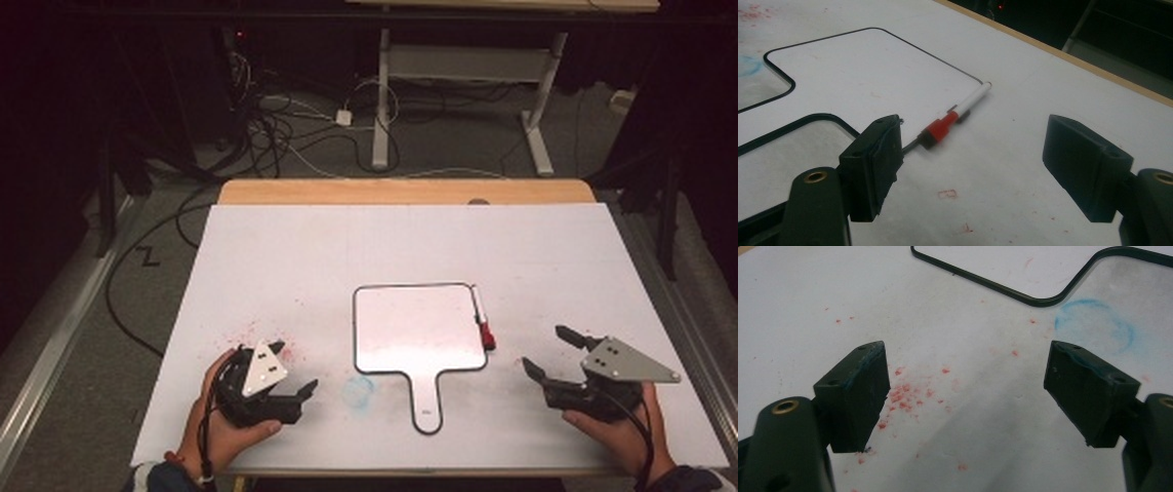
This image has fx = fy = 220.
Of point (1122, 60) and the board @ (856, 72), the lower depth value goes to the board @ (856, 72).
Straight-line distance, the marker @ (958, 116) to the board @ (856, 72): 126 mm.
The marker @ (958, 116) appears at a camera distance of 217 mm.
